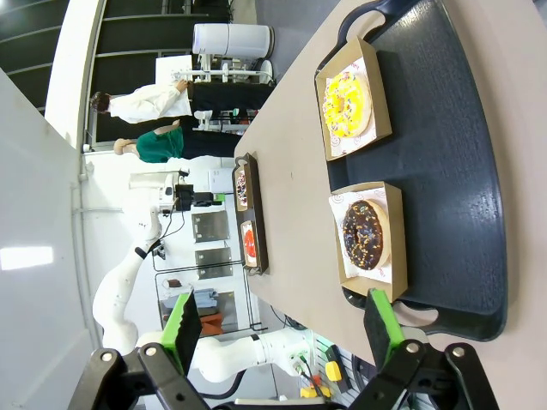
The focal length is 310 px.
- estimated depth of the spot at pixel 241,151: 115.1 cm
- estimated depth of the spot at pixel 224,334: 441.4 cm
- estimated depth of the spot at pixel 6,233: 200.8 cm
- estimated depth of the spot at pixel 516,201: 21.5 cm
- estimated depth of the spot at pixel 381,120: 35.8 cm
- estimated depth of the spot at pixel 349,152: 42.0 cm
